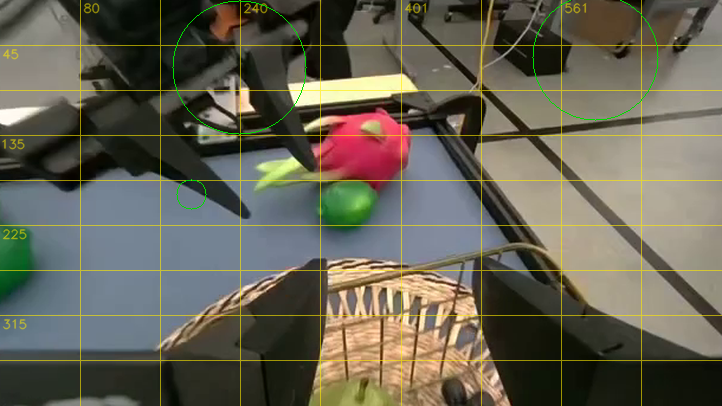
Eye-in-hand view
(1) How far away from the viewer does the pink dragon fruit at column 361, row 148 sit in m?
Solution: 0.420 m or so.
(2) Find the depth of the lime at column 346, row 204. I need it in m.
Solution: The lime at column 346, row 204 sits about 0.401 m away.
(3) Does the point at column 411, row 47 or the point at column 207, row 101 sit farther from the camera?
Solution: The point at column 411, row 47, it's more distant.
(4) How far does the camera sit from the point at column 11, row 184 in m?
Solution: 0.443 m.
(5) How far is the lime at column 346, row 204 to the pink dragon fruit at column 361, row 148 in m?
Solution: About 0.065 m apart.
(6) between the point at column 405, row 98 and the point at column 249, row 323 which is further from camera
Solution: The point at column 405, row 98 is the more distant one.
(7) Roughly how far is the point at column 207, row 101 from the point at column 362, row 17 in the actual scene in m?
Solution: roughly 3.763 m
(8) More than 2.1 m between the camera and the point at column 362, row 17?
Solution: yes
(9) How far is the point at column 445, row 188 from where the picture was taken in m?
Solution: Maybe 0.479 m.
